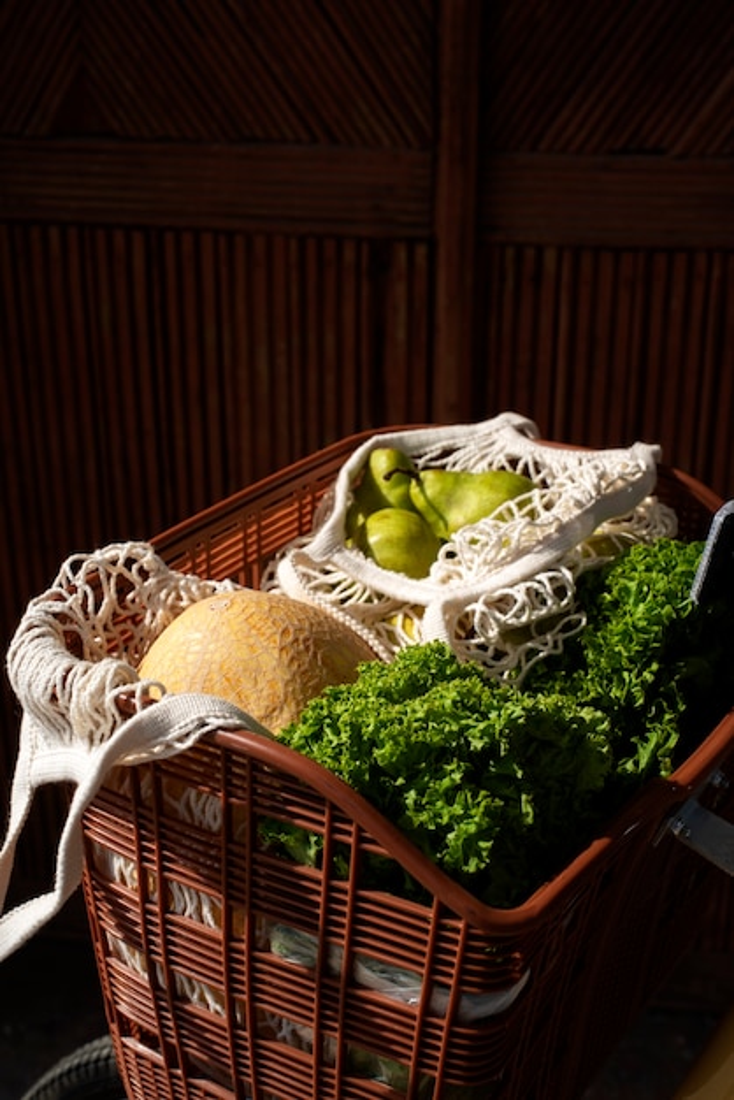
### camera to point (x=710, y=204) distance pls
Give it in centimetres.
~191.5cm.

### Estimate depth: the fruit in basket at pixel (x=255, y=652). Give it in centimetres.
~126.6cm.

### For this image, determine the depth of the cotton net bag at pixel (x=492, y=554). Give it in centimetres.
~139.7cm.

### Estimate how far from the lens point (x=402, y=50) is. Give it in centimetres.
~191.9cm.

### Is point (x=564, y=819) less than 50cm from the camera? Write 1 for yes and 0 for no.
0

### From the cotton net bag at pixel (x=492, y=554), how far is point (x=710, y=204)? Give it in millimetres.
~666mm.

